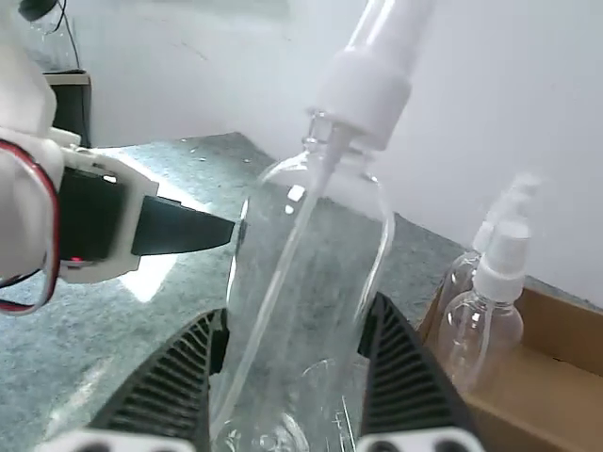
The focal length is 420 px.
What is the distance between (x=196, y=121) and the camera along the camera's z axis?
897 millimetres

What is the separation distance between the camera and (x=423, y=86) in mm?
518

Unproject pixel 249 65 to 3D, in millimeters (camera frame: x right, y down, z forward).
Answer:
(-104, -276, 727)

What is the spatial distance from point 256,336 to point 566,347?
12.84 inches

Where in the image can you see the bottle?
(306, 283)

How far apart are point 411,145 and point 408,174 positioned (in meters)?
0.039

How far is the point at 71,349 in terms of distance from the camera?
0.975 ft

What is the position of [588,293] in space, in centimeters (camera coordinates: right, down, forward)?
(30.1, 7.2, 46.1)

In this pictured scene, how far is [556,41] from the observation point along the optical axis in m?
0.415

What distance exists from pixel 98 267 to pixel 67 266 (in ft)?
0.035

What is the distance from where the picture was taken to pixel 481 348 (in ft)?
0.765

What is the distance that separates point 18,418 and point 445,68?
0.506 metres

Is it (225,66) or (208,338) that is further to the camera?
(225,66)

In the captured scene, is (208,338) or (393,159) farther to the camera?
(393,159)

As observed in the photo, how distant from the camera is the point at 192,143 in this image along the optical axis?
2.404 ft

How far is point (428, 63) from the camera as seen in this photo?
1.664 feet

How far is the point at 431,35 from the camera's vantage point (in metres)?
0.497

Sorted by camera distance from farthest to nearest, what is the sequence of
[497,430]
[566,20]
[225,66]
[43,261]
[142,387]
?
[225,66] → [566,20] → [497,430] → [43,261] → [142,387]
